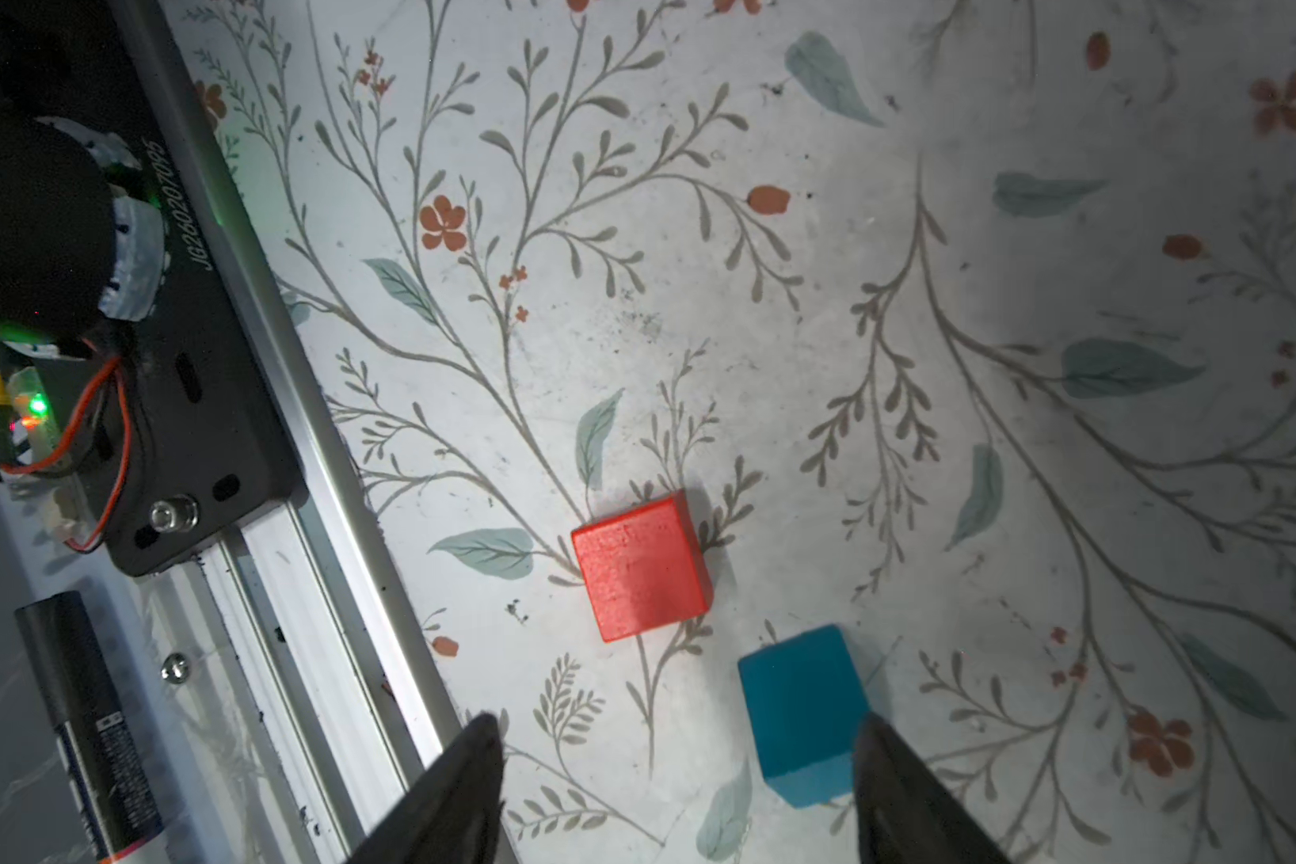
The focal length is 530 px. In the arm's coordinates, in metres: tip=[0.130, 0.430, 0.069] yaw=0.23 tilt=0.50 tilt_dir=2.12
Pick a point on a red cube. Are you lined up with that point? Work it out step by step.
Red cube: pixel (639, 552)
Spot straight below the gripper: (709, 630)
Error right in the image ≈ -0.017 m
Error up in the image ≈ 0.024 m
Image right, in the arm's axes = (cos(yaw), sin(yaw)) = (cos(0.23), sin(0.23)) = (0.974, 0.228)
Image up, in the arm's axes = (-sin(yaw), cos(yaw)) = (-0.228, 0.974)
Move = error right × image right + error up × image up = -0.017 × (0.974, 0.228) + 0.024 × (-0.228, 0.974) = (-0.022, 0.019) m
Target = tip + move = (0.130, 0.430) + (-0.022, 0.019) = (0.108, 0.449) m
Distance to move = √((-0.022)² + 0.019²) = 0.029 m
Lined up (within 0.02 m)? 0.029 ≥ 0.02, so no
